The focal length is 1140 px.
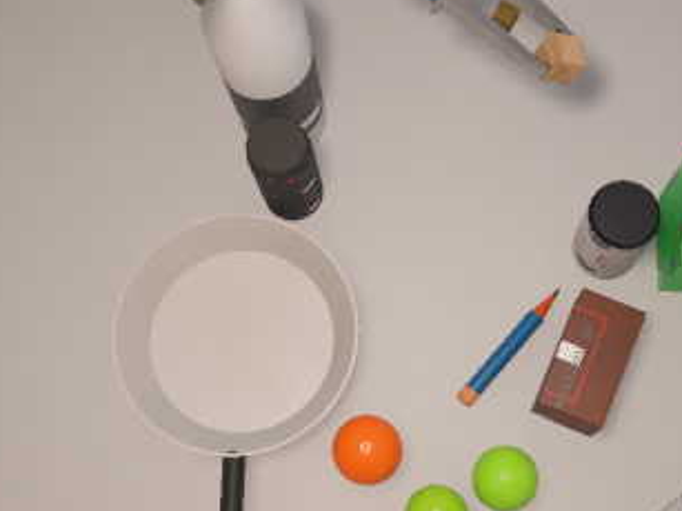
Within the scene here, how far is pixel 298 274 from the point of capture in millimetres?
1157

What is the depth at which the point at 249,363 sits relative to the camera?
113.6cm

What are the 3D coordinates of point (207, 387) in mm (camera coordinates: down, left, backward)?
(132, 133, -1133)

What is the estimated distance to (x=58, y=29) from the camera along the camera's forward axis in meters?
1.250

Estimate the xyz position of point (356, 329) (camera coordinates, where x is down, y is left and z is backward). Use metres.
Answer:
(0.072, -0.015, -1.096)

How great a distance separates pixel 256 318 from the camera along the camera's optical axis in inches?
45.19

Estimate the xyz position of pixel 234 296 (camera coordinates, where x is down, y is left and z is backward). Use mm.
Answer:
(42, 108, -1155)

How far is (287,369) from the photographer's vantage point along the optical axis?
113.2 cm

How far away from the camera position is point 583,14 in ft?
3.976

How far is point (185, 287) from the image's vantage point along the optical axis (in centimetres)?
116.1

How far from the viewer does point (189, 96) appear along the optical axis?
1.220 m

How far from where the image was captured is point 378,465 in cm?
104.9
